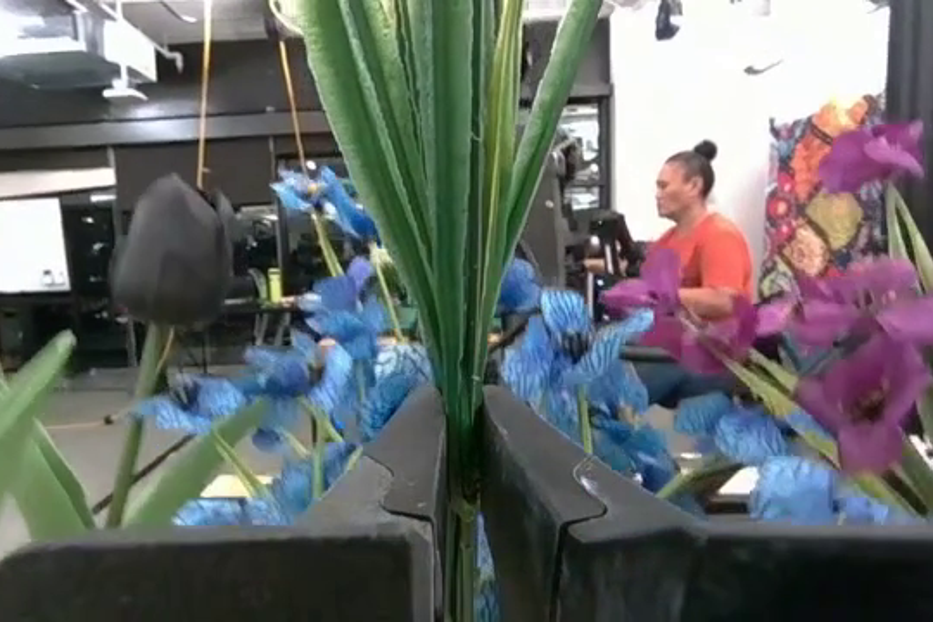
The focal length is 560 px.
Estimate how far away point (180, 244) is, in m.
0.164
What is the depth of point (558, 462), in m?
0.073
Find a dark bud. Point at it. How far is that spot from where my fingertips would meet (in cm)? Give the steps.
Where the fingertips would meet: pixel (461, 414), depth ≈ 11.0 cm
Dark bud: pixel (171, 258), depth ≈ 16.3 cm
Forward = object depth - fingertip depth = 16.3 - 11.0 = 5.3 cm
Right of the fingertips ≈ -8.0 cm
Down from the fingertips ≈ -3.6 cm
Distance = sqrt(forward^2 + right^2 + down^2) = sqrt(5.3^2 + (-8.0)^2 + (-3.6)^2) = 10.2 cm
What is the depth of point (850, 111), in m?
2.479
